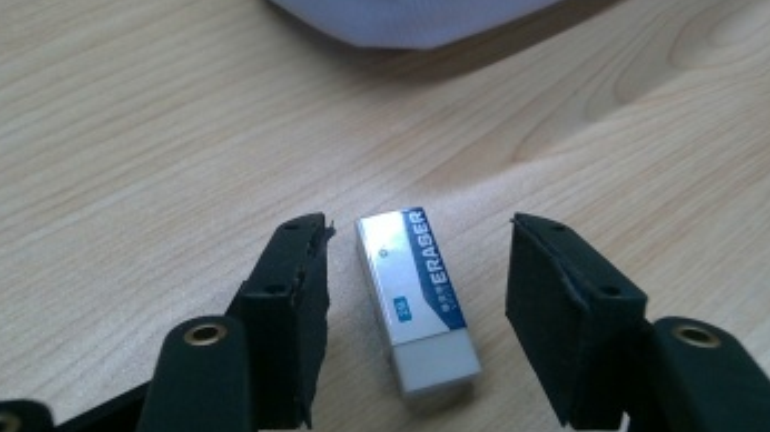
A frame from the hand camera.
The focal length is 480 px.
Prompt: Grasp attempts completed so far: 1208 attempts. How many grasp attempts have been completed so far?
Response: A total of 1208 grasp attempts have been completed so far.

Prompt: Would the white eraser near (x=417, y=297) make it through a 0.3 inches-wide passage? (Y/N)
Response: N

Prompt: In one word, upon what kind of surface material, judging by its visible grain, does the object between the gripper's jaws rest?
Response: Wood

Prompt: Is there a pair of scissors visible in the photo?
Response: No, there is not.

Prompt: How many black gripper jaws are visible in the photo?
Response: Two jaws.

